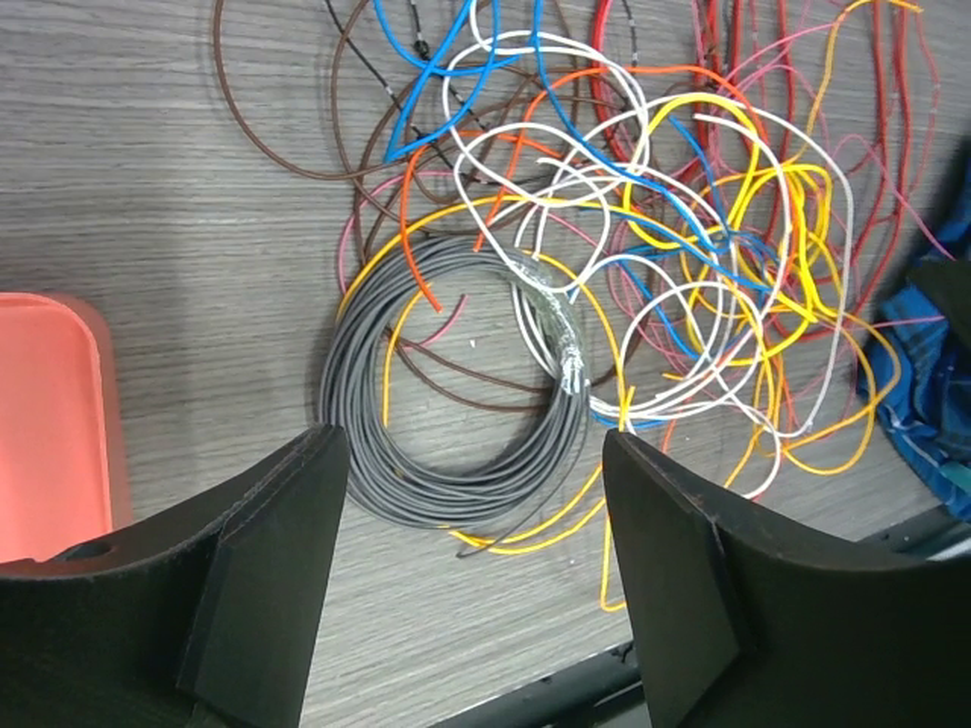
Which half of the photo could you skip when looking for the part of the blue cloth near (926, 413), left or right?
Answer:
left
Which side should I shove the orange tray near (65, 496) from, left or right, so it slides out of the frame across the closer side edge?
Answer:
right
